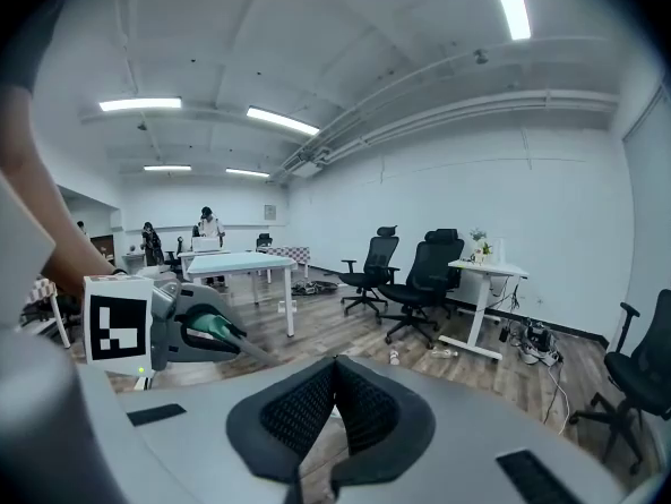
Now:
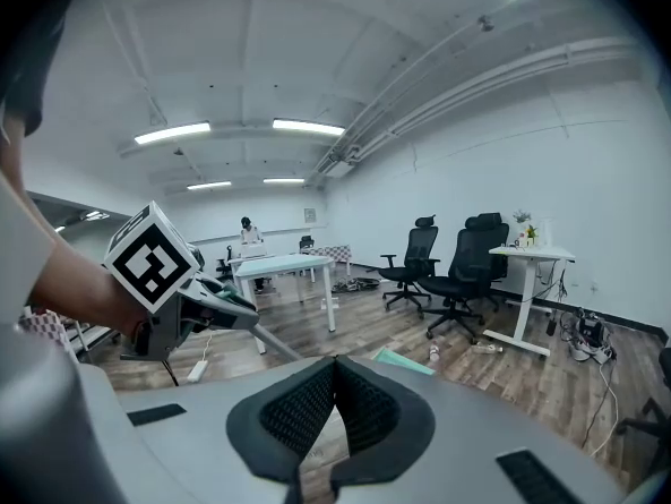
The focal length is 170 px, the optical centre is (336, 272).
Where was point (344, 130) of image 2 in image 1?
[318, 131]
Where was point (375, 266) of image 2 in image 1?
[334, 270]
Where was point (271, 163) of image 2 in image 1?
[236, 153]
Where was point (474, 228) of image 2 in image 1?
[433, 241]
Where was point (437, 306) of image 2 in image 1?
[394, 312]
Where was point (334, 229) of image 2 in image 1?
[294, 229]
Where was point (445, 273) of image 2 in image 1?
[403, 281]
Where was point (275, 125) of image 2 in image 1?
[249, 113]
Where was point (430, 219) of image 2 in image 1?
[392, 229]
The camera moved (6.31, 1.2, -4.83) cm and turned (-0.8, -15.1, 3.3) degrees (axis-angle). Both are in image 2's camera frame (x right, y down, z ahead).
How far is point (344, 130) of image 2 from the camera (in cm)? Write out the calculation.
In image 1: (318, 131)
Lens distortion: too large to triangulate
Depth ≈ 252.5 cm
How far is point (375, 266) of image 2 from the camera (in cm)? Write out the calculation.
In image 1: (334, 270)
Lens distortion: small
Corrected for the turn = (334, 270) rotated by (0.8, 15.1, -3.3) degrees = (380, 266)
Parallax in x = 380 - 375 = 5 px, too small to triangulate
Depth ≈ 455.8 cm
